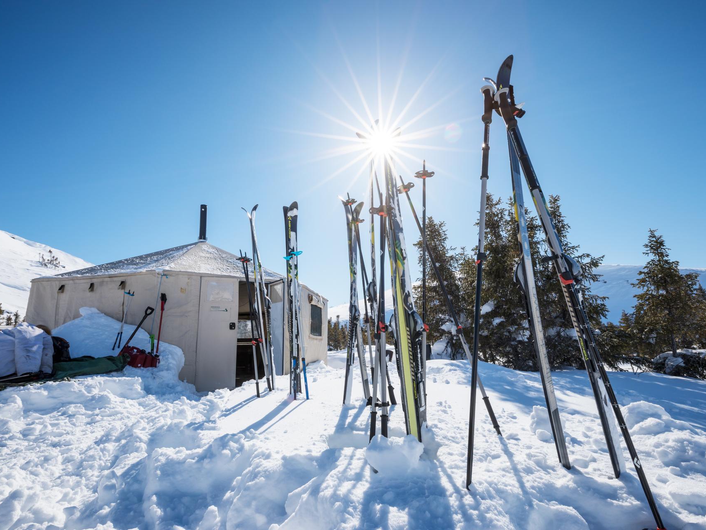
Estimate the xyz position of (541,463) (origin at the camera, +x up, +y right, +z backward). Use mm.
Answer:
(-1222, 1152, -2022)

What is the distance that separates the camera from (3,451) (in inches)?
109

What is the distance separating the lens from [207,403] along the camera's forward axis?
4.34 m

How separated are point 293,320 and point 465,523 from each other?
3981mm

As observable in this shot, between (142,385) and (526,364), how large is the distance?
9.69 metres

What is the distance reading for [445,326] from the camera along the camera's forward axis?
12.5 meters

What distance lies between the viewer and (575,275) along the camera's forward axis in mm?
1936

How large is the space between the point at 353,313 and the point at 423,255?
4.18 feet

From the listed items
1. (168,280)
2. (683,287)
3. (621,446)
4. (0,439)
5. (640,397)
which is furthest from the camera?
(683,287)

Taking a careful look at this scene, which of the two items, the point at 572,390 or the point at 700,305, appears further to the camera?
the point at 700,305

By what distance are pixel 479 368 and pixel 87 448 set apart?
569 cm

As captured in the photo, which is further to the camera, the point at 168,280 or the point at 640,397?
the point at 168,280

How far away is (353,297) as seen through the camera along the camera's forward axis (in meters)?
4.17

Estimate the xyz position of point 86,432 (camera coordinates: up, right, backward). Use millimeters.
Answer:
(-1795, -2851, -3295)

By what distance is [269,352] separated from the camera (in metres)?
5.74

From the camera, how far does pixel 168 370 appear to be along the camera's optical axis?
6.11 meters

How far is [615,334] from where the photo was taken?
30.7 ft

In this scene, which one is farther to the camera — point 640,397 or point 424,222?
point 640,397

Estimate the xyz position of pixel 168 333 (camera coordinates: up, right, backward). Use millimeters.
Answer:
(-1564, -4236, -7146)

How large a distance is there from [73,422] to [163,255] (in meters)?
6.68

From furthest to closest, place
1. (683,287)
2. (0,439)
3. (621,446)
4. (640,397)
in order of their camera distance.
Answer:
(683,287)
(640,397)
(0,439)
(621,446)

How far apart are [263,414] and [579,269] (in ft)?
11.0

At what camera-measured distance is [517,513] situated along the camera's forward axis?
1525mm
